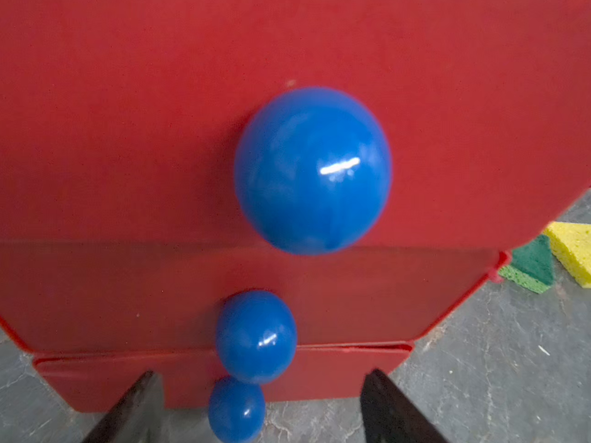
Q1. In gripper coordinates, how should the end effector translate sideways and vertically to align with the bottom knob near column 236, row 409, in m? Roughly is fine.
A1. left: 0.01 meters and down: 0.06 meters

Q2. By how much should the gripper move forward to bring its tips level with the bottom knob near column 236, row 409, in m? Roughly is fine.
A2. around 0.03 meters

